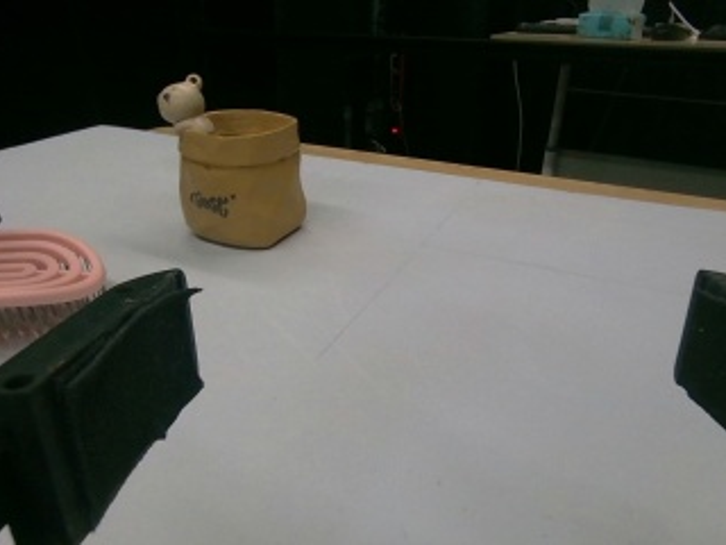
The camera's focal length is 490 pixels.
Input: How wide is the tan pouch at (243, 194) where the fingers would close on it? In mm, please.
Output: 76
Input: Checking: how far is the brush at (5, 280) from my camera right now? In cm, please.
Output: 23.4
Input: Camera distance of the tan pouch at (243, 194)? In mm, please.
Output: 308
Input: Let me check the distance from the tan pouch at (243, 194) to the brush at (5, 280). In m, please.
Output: 0.130
